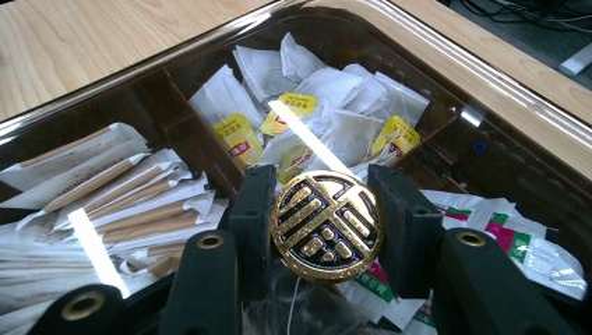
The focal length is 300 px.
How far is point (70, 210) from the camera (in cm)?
15.4
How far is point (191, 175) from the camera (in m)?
0.174
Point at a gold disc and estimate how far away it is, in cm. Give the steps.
Location: (326, 222)
Endpoints: (273, 242), (378, 211)
Size in pixels = √((378 - 273)² + (242 - 211)²) = 109 px
Real size ≈ 3.0 cm
Distance = focal length · real size / size in pixels = 300 · 3.0 / 109 = 8.3 cm
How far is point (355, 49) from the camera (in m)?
0.213
